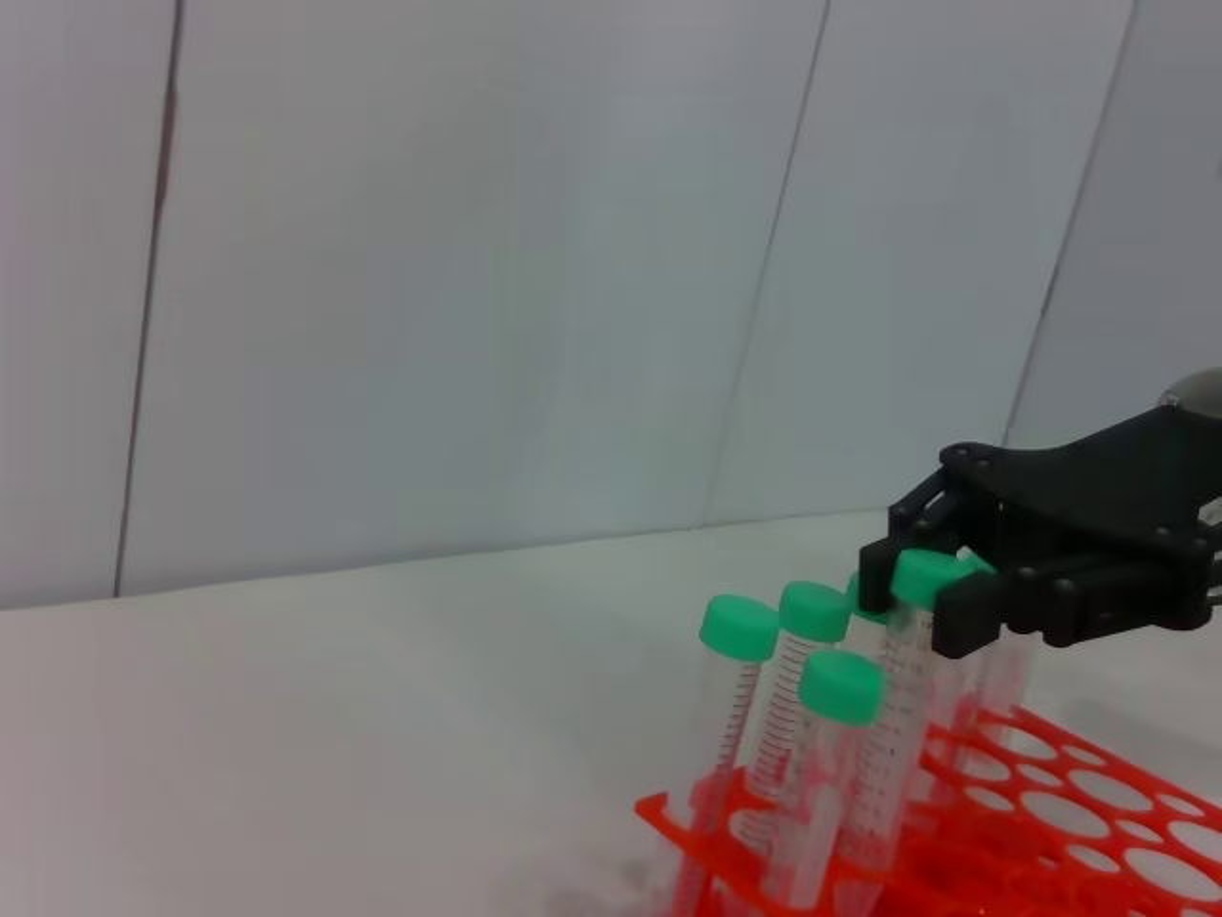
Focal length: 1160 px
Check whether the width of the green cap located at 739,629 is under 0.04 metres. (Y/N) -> Y
